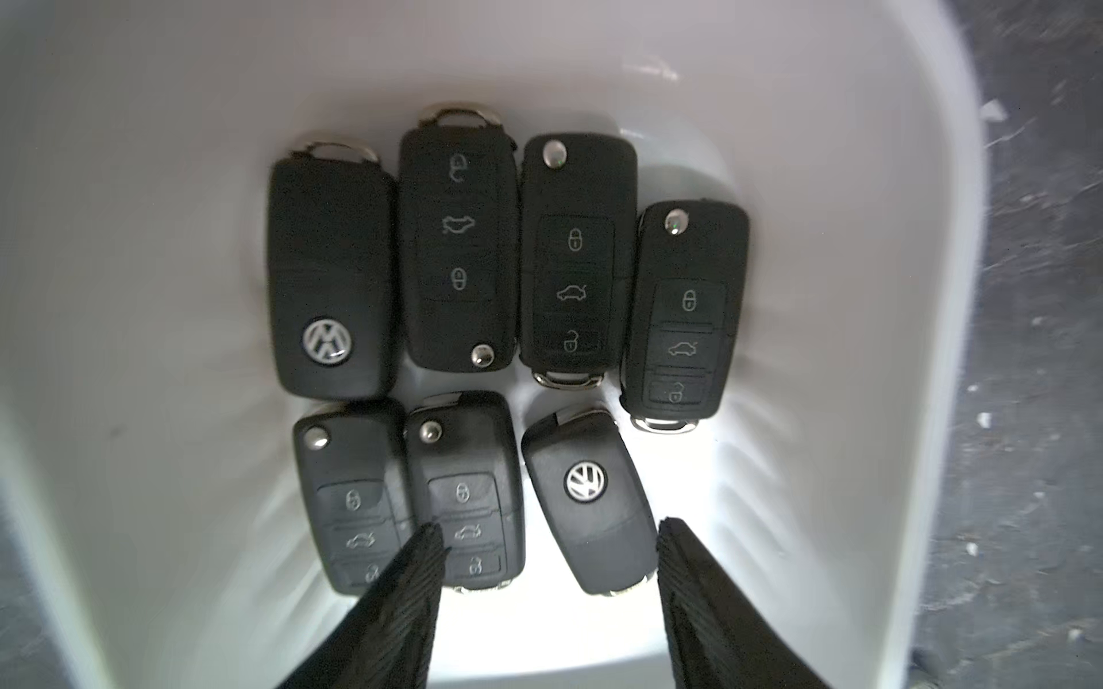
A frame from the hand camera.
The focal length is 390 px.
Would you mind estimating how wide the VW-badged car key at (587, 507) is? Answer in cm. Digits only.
3.2
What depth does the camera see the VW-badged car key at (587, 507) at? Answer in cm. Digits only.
12.2
